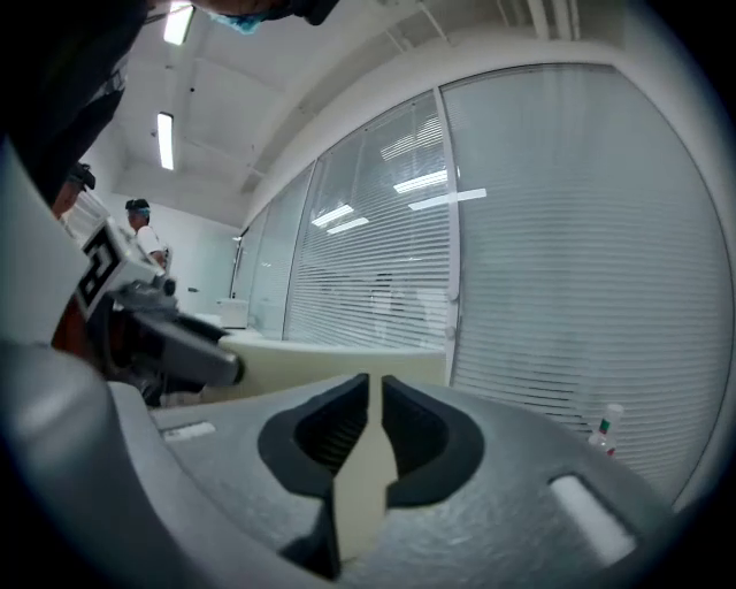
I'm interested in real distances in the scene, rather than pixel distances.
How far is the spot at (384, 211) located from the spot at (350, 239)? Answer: 216 mm
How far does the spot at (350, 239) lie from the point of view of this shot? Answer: 820 mm
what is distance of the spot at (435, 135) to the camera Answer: 591 mm
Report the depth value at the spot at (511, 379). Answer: 348 mm
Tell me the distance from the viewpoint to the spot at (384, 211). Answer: 709 mm
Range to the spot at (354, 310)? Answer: 732 mm
